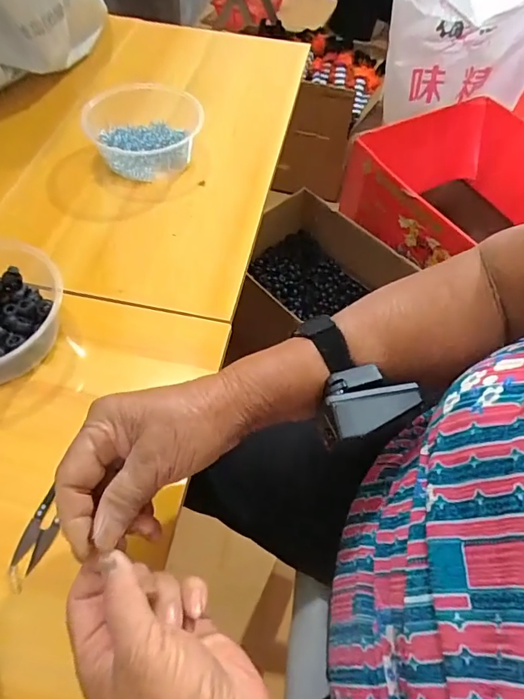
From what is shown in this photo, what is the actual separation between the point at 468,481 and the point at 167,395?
0.171 m

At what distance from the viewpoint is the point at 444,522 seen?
8.81 inches

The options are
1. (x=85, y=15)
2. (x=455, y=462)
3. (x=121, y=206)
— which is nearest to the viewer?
(x=455, y=462)

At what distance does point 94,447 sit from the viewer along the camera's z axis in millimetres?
267

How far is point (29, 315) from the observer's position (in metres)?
0.427

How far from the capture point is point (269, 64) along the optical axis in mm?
824

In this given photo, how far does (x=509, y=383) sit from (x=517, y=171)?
3.344ft

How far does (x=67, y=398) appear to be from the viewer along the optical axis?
40.8 centimetres

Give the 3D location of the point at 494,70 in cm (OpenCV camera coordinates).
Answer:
(45.9, -55.0, 92.4)

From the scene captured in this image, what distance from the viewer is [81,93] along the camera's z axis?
2.169ft

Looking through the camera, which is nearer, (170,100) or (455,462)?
(455,462)

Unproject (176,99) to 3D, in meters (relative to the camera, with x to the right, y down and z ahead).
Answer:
(-0.106, -0.311, 0.581)

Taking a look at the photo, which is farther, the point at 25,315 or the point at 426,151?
the point at 426,151

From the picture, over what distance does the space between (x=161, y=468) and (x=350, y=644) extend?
164 millimetres

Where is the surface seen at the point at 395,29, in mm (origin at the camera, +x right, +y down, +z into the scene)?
(251, -602, 879)

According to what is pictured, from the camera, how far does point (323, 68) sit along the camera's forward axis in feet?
3.745

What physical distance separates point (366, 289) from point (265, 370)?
0.764 m

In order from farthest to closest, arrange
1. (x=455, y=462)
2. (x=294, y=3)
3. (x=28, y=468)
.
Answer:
(x=294, y=3), (x=28, y=468), (x=455, y=462)

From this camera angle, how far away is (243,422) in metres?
0.289

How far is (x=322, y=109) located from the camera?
1.117 meters

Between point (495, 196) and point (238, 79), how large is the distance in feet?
2.094

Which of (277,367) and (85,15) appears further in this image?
(85,15)

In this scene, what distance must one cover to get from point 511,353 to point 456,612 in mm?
128
